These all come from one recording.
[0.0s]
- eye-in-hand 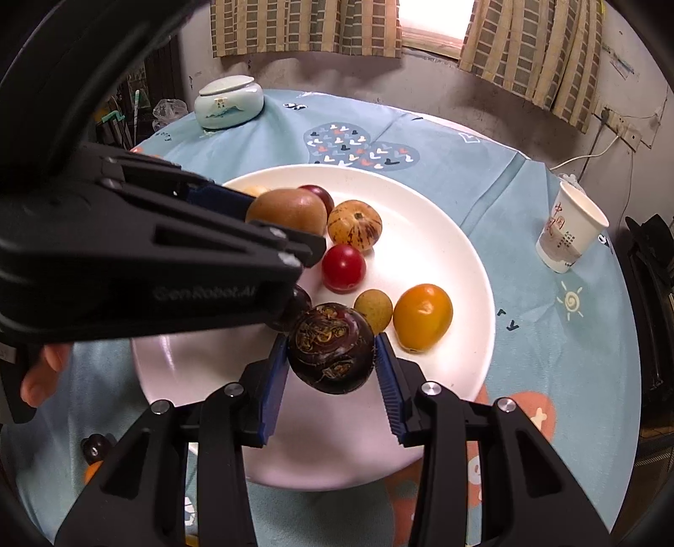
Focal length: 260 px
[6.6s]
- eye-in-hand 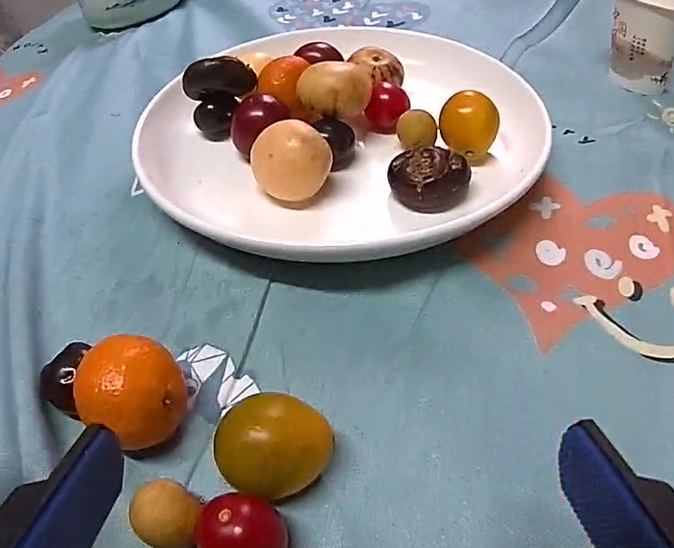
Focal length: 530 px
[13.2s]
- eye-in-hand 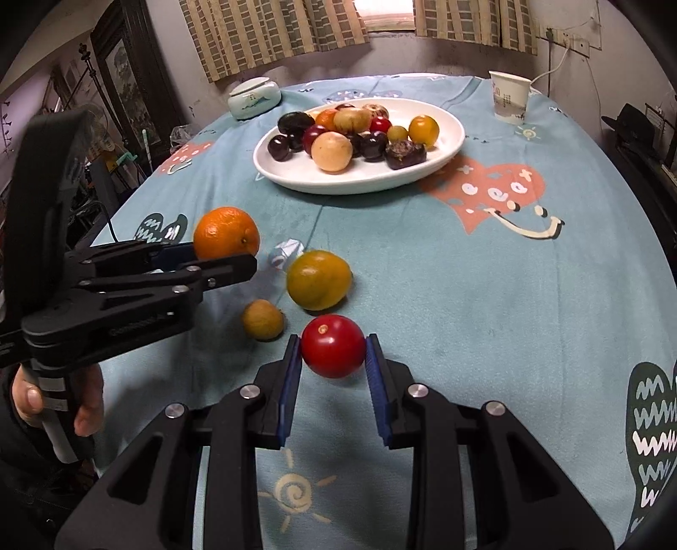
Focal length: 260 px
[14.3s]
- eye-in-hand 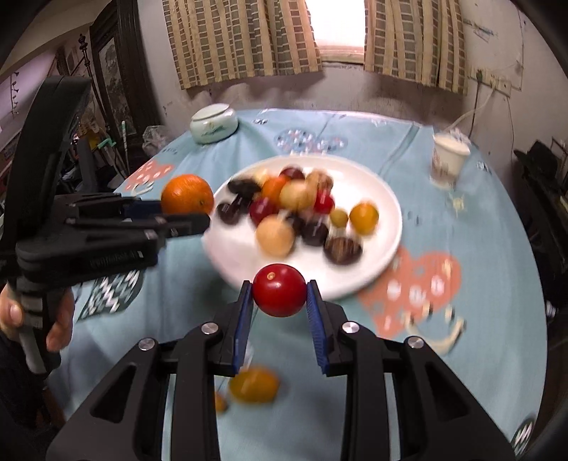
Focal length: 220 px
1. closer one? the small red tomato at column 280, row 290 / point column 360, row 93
small red tomato at column 280, row 290
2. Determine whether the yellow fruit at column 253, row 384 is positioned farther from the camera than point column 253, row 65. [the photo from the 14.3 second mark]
No
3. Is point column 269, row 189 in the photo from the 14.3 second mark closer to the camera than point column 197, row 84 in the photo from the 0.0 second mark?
Yes
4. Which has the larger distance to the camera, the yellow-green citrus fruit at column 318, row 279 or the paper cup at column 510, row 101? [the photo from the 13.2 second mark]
paper cup
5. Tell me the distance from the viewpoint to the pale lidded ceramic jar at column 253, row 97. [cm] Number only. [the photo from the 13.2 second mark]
48.4
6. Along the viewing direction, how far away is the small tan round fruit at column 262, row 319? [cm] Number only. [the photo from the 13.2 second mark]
16.2
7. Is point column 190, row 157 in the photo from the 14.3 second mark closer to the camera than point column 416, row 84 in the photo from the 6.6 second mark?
No
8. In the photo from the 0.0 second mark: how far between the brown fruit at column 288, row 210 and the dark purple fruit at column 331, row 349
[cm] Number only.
6.9
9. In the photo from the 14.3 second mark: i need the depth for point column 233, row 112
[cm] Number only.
53.2
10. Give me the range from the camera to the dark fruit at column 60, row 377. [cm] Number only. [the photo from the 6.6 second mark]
20.4
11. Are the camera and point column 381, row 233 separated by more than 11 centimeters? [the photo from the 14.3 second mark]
Yes
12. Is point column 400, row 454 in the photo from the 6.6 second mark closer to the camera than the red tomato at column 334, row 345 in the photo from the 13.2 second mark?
No
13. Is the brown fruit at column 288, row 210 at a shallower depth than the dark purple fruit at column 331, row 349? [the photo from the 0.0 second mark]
No
